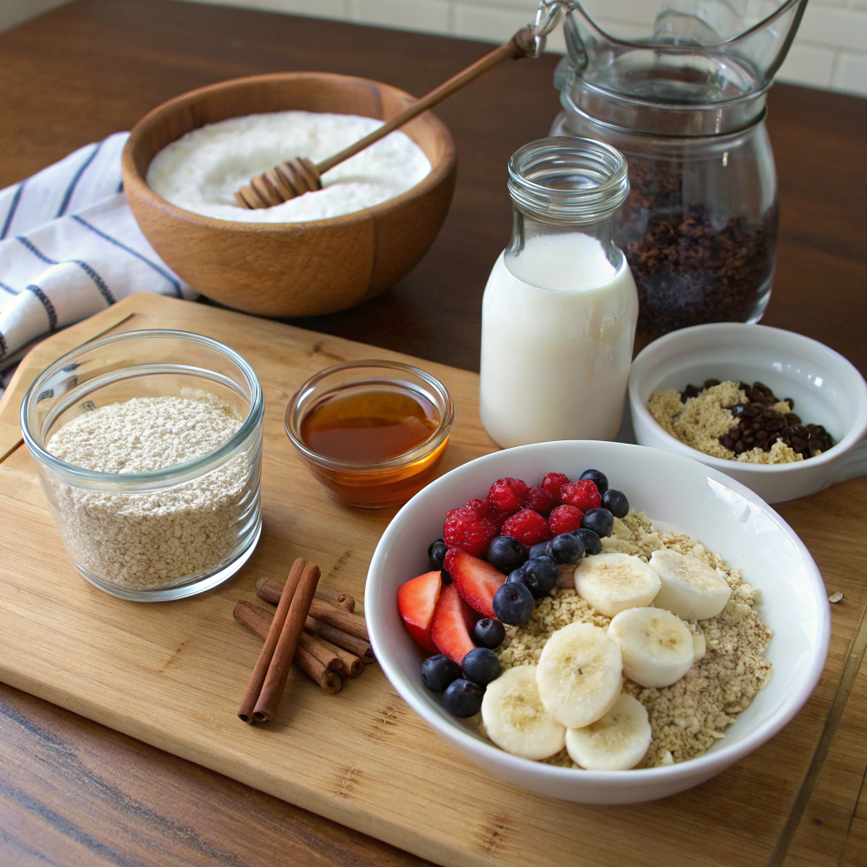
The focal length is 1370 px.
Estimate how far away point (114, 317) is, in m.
0.70
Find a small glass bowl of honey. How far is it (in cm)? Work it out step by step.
Position in the image: (371, 430)
Edges: (286, 427), (449, 432)
Size in the image = √((449 - 286)² + (432 - 427)²) = 163 px
True size ≈ 7.4 cm
Depth = focal length × true size / size in the image = 1370 × 7.4 / 163 = 62.2 cm
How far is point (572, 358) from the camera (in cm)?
58.7
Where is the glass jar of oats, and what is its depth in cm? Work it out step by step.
Position in the image: (151, 461)
Edges: (122, 335), (179, 596)
Size in the image = √((179 - 122)² + (596 - 335)²) = 267 px
True size ≈ 11.0 cm
Depth = focal length × true size / size in the image = 1370 × 11.0 / 267 = 56.4 cm
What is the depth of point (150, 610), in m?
0.56
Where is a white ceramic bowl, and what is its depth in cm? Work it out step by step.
Position in the image: (662, 503)
Edges: (367, 589), (829, 614)
Size in the image = √((829 - 367)² + (614 - 589)²) = 463 px
True size ≈ 17.7 cm
Depth = focal length × true size / size in the image = 1370 × 17.7 / 463 = 52.4 cm
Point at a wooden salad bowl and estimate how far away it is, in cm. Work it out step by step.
Position in the image: (291, 246)
Edges: (128, 196), (447, 210)
Size in the image = √((447 - 128)² + (210 - 196)²) = 319 px
True size ≈ 15.6 cm
Depth = focal length × true size / size in the image = 1370 × 15.6 / 319 = 67.0 cm
